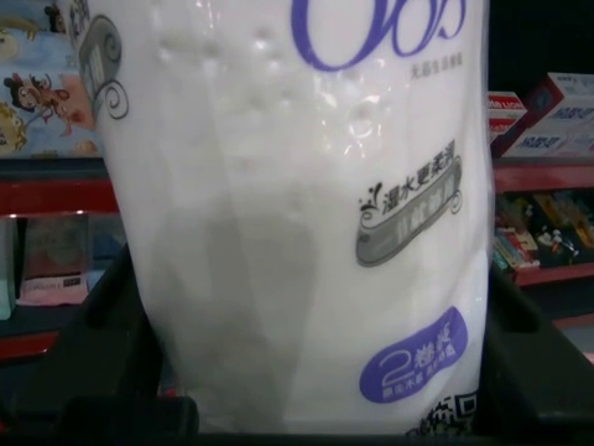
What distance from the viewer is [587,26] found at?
2.864ft

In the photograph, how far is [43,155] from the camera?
38.3 centimetres

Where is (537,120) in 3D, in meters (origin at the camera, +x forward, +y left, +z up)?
(0.535, -0.301, 0.129)

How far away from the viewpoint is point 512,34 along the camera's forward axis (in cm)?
83.0

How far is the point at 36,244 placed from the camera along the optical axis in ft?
2.367

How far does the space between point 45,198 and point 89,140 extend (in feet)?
0.251

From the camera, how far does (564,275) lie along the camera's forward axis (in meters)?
1.095

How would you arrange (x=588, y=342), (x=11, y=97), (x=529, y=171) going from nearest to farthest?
(x=11, y=97) → (x=529, y=171) → (x=588, y=342)

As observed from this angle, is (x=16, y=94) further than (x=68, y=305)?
No

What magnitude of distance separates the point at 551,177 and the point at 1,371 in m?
1.211

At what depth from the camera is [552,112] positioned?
52.3cm

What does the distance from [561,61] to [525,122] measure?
518 millimetres

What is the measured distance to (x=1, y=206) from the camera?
381mm

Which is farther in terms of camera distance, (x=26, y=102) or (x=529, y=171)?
(x=529, y=171)

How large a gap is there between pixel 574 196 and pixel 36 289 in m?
1.364

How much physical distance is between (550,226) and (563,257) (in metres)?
0.090

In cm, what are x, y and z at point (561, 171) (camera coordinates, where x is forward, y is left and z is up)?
(63.0, -38.7, 7.6)

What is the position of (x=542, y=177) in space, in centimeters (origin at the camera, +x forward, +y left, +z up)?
(62.3, -35.7, 6.6)

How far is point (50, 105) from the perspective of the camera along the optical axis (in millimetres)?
347

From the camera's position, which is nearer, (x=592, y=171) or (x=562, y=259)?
(x=592, y=171)

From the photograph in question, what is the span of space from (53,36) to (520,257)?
41.68 inches

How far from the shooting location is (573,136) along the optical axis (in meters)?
0.588

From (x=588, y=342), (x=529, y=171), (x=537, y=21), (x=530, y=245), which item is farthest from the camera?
(x=588, y=342)
